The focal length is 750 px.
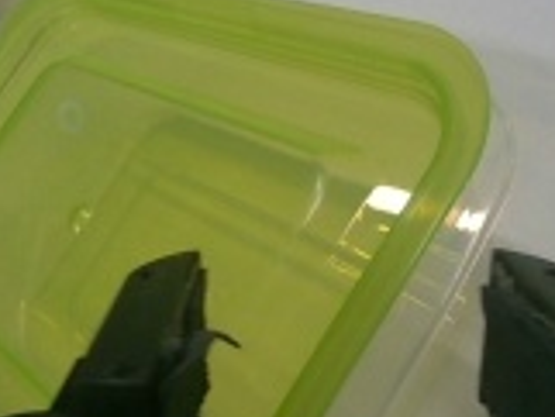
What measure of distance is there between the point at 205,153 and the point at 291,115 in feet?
0.091

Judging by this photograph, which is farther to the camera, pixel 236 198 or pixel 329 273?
pixel 236 198

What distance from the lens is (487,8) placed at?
0.186 m

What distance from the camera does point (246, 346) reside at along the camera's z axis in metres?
0.175

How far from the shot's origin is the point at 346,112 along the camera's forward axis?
7.54 inches

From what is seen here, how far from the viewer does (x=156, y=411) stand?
0.074 metres

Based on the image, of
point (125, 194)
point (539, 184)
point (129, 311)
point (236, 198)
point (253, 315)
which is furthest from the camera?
point (125, 194)

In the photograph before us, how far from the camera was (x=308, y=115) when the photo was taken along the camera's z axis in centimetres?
19.8

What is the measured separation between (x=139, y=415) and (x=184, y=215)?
0.134 meters

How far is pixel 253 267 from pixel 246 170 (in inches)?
1.15

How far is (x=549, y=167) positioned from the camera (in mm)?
156

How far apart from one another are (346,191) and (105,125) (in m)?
0.096

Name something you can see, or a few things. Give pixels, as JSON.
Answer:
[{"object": "rectangular container", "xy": [153, 253]}]

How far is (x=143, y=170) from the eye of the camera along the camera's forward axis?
223 mm

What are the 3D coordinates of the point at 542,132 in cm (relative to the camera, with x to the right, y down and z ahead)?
(5.7, -1.6, 16.1)

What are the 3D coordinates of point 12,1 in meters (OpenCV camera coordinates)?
(-0.113, -0.087, 0.326)

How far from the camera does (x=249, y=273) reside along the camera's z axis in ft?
0.605

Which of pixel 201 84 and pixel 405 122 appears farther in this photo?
pixel 201 84
